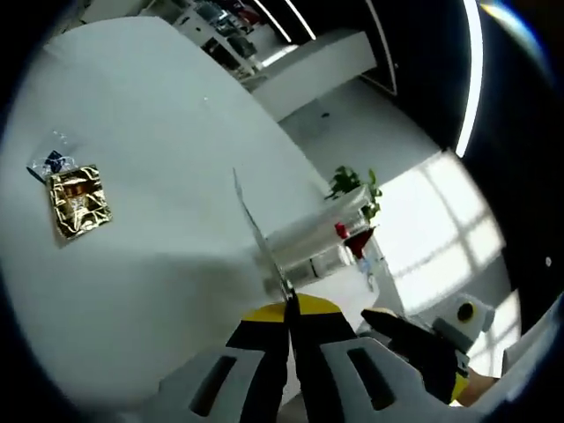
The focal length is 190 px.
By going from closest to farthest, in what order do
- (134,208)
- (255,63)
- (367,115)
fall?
(134,208), (367,115), (255,63)

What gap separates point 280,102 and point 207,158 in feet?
9.306

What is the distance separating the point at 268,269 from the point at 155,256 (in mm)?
182

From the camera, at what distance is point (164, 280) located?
13.7cm

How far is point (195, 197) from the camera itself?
22.7 cm

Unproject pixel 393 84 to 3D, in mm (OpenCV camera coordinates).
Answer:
(1876, -2191, 2287)

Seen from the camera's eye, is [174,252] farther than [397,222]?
No

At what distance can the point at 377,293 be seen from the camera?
141.7 centimetres

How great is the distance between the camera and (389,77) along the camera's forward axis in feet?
7.713

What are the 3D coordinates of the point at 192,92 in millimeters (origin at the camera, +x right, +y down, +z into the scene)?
(-227, -288, 347)

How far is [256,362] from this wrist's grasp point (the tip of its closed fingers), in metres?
0.076

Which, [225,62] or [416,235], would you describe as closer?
[416,235]

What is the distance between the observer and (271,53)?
4.215 meters

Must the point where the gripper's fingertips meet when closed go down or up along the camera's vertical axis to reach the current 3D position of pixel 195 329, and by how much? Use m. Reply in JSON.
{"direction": "down", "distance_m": 0.061}

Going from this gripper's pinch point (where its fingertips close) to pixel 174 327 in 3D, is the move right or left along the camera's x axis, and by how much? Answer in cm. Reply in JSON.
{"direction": "left", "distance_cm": 9.5}

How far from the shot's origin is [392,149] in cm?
241.5

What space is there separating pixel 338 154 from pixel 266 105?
4.597ft

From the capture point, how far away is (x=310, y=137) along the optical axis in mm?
3186

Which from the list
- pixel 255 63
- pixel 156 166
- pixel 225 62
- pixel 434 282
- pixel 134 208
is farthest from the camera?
pixel 255 63

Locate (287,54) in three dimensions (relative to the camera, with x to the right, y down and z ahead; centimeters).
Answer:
(3.4, -255.0, 226.5)

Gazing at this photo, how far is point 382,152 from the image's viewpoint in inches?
97.68

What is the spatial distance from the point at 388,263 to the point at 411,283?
0.429m

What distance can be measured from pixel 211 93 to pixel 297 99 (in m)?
2.663

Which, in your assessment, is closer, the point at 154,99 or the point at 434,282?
the point at 154,99

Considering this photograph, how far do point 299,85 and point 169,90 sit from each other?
2769 mm

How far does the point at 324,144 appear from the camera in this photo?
301.1 cm

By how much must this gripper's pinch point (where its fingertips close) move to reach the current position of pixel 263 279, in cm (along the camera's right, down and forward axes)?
(-3.0, 5.4, 14.1)
